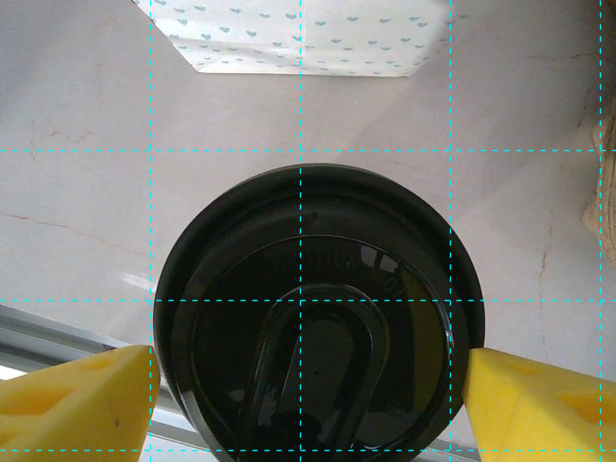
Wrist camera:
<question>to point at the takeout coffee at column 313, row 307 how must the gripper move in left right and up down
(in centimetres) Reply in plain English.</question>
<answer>Move the gripper 0.0 centimeters to the right and 1.7 centimeters up.</answer>
